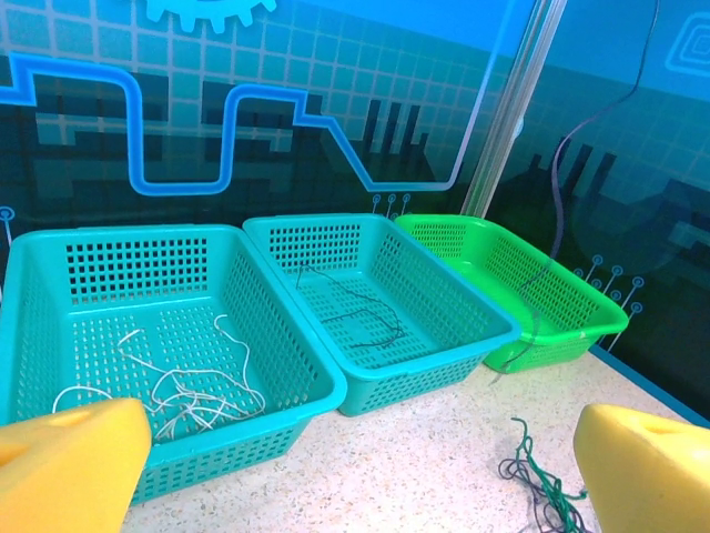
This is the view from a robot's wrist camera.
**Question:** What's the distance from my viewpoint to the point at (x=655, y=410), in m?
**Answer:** The camera is 0.630 meters from the point at (x=655, y=410).

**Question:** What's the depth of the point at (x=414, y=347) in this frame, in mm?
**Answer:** The depth is 626 millimeters.

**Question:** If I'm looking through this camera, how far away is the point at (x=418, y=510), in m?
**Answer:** It's about 0.413 meters away.

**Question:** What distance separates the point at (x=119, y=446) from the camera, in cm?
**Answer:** Roughly 8.5 centimeters from the viewpoint.

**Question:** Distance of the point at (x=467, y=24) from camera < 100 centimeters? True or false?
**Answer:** True.

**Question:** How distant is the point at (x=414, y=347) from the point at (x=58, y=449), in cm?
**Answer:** I get 57.9 centimeters.

